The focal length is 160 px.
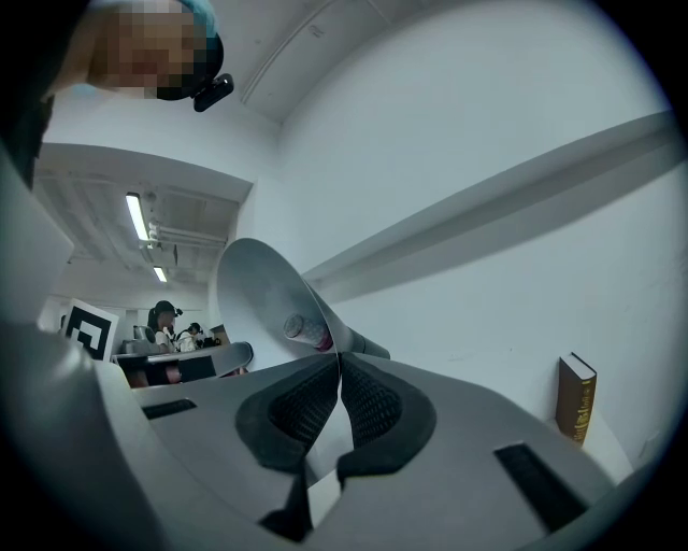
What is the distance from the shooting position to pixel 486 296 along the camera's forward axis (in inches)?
15.16

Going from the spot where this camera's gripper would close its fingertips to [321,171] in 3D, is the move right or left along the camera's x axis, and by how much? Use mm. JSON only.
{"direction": "left", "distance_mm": 92}

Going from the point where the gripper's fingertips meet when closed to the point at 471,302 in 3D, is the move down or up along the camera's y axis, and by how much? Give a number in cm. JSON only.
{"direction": "down", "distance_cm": 3.8}

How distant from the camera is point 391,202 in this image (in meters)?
0.45

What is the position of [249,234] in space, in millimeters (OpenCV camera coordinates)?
(-487, -203, 772)

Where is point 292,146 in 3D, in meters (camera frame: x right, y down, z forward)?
(-0.355, -0.895, 0.959)

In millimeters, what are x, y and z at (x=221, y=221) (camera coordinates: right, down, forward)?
(-2181, -932, 2463)

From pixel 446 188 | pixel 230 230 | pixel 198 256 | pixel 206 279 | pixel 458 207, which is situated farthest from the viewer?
pixel 206 279

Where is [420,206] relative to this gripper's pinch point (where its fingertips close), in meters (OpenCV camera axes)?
(0.216, -0.232, 0.288)

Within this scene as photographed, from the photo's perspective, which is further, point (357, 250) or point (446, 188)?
point (357, 250)

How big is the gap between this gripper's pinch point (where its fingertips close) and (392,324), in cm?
53.4

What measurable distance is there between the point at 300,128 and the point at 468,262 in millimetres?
1330

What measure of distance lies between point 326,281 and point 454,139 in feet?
2.57

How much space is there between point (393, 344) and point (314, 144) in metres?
1.08

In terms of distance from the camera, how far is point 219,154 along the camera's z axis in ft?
2.46

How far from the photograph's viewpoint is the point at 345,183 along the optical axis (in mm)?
584

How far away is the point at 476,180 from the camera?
0.30 m

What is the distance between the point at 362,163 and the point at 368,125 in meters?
0.20

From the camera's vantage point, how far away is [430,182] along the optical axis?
1.231 feet

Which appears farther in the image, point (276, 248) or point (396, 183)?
point (276, 248)

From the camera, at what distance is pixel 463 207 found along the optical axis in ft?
1.32

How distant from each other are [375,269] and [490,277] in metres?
0.41

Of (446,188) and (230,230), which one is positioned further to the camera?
(230,230)

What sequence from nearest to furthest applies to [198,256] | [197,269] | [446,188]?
[446,188] < [198,256] < [197,269]

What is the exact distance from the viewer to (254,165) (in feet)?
3.05

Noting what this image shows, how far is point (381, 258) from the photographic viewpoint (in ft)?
2.11

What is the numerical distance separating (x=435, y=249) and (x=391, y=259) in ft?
0.55
